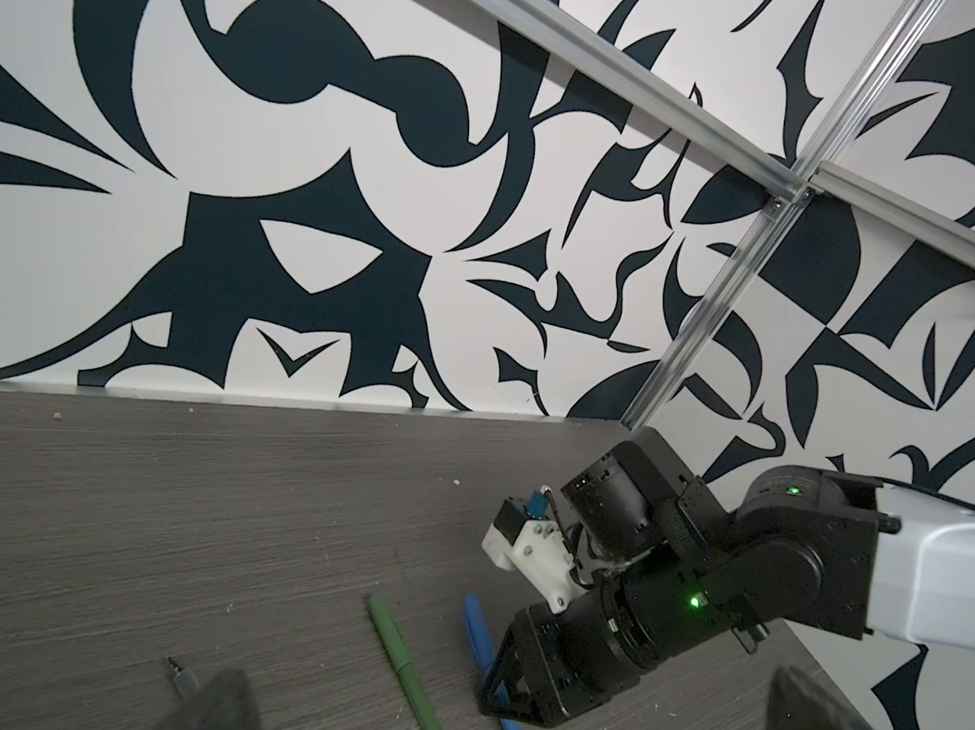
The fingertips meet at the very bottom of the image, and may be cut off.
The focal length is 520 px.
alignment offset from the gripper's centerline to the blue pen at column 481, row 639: left: 1.4 cm / down: 28.0 cm
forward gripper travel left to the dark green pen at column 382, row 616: 23.8 cm
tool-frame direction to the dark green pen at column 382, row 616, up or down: down
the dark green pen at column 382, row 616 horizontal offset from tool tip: left: 9.1 cm
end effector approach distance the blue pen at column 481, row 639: 25.2 cm
